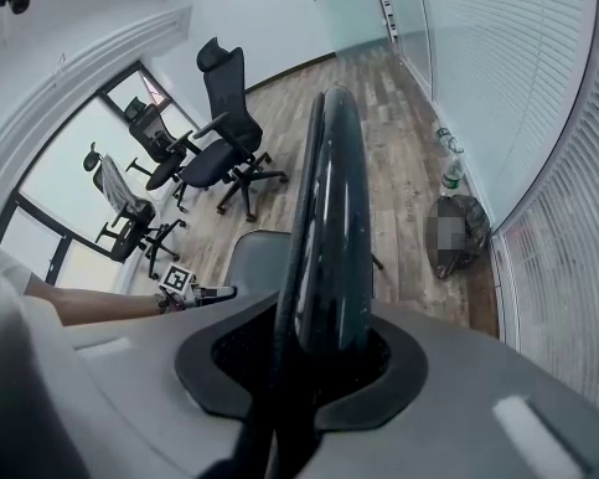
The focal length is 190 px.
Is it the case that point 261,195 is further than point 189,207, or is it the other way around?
point 189,207

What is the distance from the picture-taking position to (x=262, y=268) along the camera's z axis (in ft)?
1.64

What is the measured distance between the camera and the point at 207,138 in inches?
102.48

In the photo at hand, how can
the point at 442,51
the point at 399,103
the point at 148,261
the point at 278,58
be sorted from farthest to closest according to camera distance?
the point at 278,58, the point at 148,261, the point at 399,103, the point at 442,51

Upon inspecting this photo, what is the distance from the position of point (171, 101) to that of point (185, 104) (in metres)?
0.25

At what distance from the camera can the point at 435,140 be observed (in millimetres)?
894

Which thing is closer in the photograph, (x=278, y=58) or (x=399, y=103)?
(x=399, y=103)

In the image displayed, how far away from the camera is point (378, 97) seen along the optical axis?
1.25 metres

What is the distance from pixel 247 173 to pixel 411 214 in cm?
116.2

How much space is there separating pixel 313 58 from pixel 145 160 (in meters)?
3.03

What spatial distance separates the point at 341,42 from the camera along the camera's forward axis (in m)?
1.74

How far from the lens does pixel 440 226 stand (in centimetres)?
68.4

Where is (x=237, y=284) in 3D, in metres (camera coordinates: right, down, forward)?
(-0.172, 0.129, 0.510)

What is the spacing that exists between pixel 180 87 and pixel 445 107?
11.572ft

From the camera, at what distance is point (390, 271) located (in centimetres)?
81.1

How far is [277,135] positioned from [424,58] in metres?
1.47

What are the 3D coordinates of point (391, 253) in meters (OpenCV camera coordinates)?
(0.434, 0.079, 0.835)

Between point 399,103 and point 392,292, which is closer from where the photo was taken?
point 392,292

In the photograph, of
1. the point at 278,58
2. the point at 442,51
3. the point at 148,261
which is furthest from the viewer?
the point at 278,58

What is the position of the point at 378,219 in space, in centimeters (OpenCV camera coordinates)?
(41.7, -9.9, 92.2)

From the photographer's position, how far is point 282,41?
1.85 meters

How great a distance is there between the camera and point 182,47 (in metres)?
1.80

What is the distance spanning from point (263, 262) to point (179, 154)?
1768 millimetres
